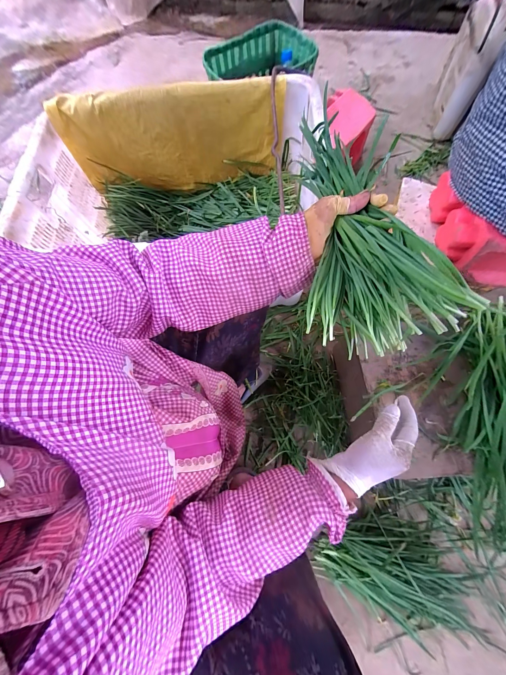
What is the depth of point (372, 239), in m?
0.292
